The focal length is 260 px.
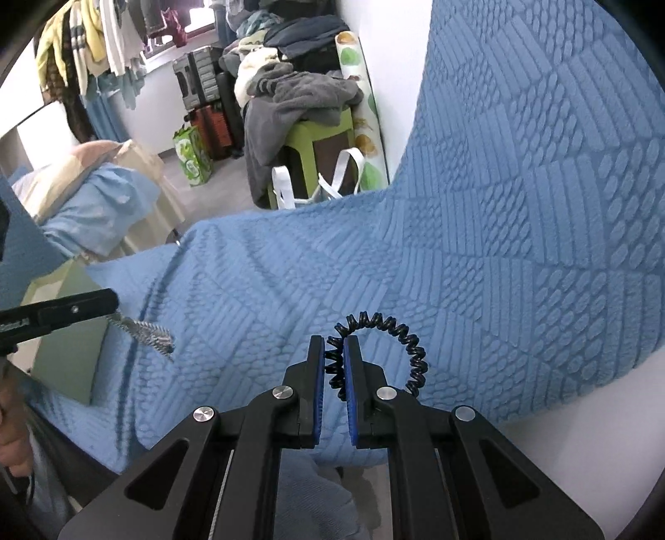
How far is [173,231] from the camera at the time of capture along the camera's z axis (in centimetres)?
97.0

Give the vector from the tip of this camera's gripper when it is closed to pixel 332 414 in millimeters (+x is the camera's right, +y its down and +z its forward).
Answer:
(1, 87, 77)

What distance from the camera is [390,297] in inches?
10.99

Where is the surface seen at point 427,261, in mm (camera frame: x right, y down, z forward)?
(108, -18, 270)

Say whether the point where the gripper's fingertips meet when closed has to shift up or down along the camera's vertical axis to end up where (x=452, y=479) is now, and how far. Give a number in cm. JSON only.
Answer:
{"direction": "down", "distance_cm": 2.1}

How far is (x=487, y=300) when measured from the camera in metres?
0.181

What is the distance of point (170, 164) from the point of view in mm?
1695

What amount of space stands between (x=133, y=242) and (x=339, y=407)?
801 millimetres

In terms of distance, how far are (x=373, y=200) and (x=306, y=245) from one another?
127mm

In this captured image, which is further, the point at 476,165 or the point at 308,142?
the point at 308,142

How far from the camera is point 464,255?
215mm

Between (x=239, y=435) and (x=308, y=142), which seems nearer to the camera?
(x=239, y=435)

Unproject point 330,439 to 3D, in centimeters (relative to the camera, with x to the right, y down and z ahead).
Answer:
(0.0, 14.2, 19.1)

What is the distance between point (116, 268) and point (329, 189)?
20.85 inches

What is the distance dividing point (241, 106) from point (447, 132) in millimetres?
1225

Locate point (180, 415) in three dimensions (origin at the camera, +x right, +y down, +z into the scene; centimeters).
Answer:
(-15.5, 14.3, 20.2)

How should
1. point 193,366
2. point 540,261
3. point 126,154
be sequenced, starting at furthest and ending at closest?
point 126,154, point 193,366, point 540,261

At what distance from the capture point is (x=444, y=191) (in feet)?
0.778

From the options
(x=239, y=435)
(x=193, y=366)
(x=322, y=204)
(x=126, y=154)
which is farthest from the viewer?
(x=126, y=154)

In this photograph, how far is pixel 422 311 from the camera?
25.8 cm

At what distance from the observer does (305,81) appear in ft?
1.869

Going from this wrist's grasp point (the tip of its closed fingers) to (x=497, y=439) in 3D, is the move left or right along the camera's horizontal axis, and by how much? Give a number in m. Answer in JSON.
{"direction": "right", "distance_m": 0.046}

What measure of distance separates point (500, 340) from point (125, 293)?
485 millimetres

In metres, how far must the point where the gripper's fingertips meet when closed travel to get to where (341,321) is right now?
0.137

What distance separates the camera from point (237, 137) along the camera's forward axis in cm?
135.0

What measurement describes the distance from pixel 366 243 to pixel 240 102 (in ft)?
3.860

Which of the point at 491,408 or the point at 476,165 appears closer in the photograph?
the point at 491,408
